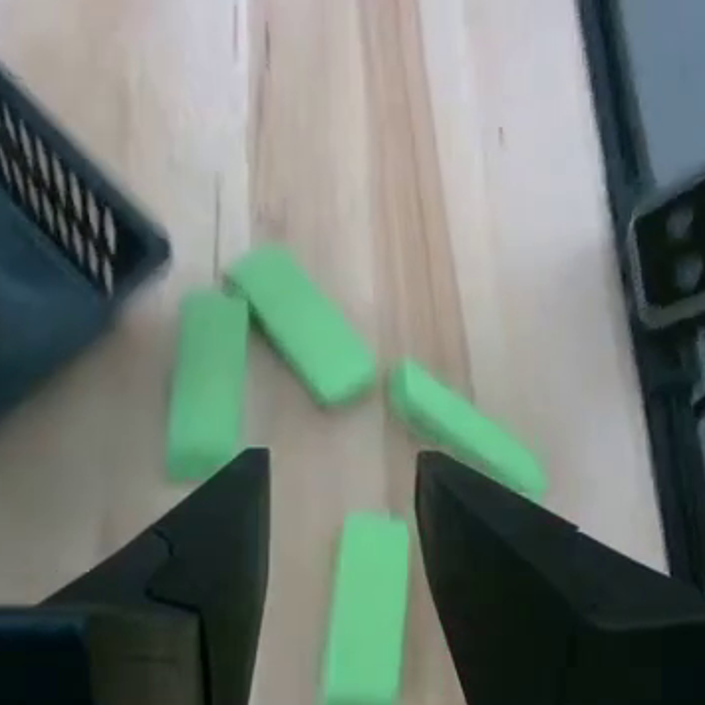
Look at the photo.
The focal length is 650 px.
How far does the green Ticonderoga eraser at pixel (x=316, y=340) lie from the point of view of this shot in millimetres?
Estimated at 207 millimetres.

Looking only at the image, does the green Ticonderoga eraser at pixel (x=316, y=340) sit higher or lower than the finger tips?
In the image, the green Ticonderoga eraser at pixel (x=316, y=340) appears higher than the finger tips.

